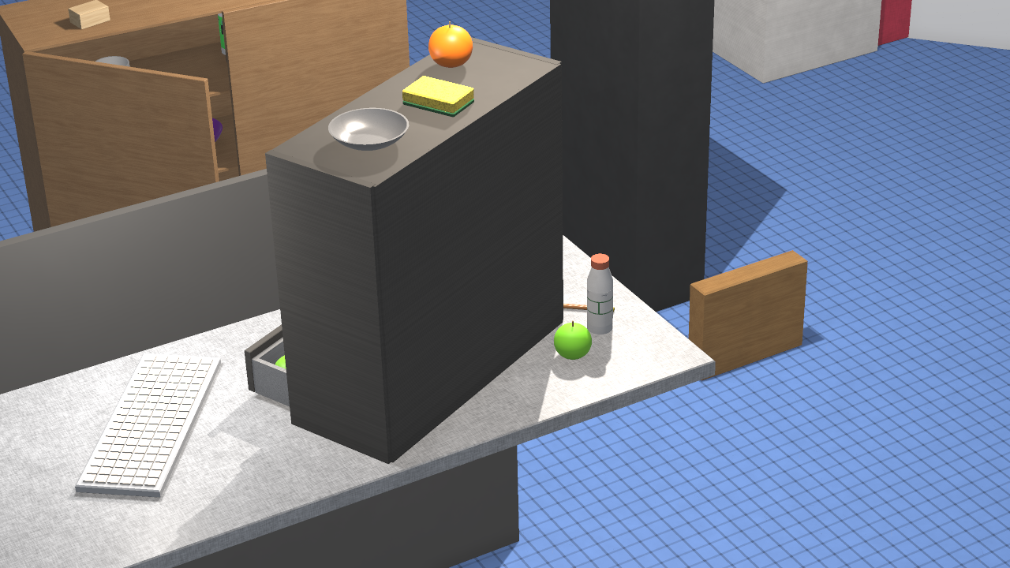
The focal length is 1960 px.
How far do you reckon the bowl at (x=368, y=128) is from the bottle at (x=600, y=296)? 1.8 ft.
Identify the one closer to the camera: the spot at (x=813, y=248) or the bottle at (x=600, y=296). The bottle at (x=600, y=296).
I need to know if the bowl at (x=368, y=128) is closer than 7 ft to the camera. No.
